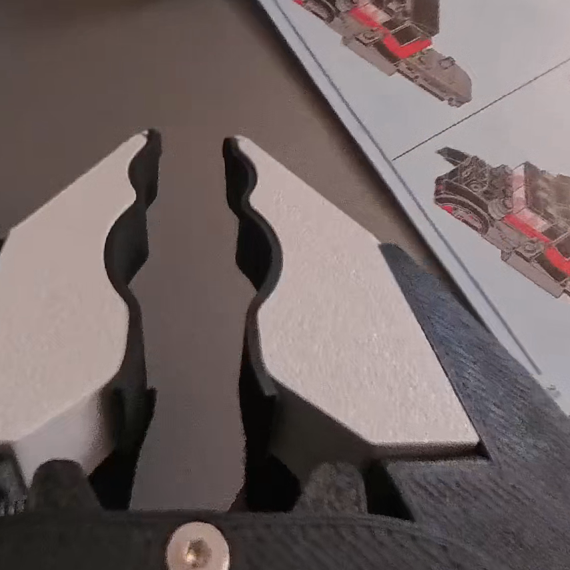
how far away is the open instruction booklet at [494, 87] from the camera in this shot 20.8 cm
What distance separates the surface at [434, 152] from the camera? 19.8 cm
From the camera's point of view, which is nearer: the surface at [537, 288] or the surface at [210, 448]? the surface at [210, 448]
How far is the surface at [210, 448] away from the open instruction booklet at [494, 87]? 16.4 cm
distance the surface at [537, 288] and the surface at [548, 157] 4.9 cm
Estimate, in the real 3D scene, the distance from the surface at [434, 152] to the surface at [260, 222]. 11.8 cm
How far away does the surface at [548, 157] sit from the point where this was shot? 20.8 cm
